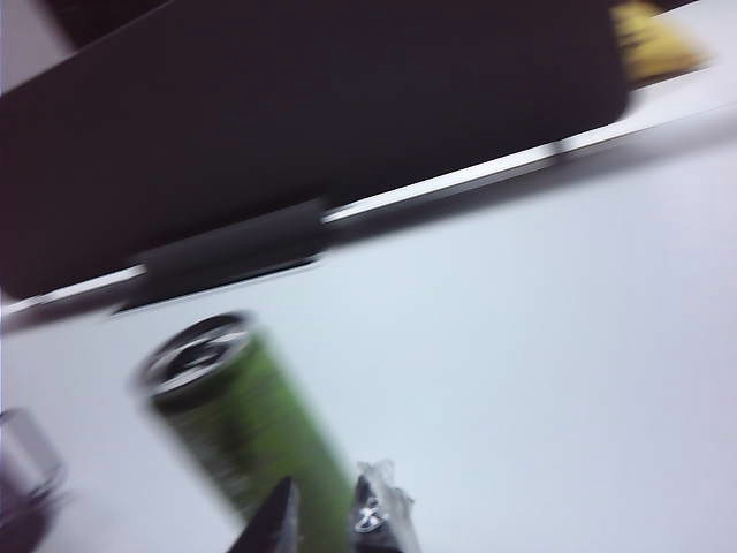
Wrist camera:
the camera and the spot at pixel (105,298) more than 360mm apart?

Yep

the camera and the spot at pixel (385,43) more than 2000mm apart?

Nope

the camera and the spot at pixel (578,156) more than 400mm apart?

Yep

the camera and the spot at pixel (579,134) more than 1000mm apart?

Nope

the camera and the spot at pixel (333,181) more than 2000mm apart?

Nope

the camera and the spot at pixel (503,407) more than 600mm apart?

Nope

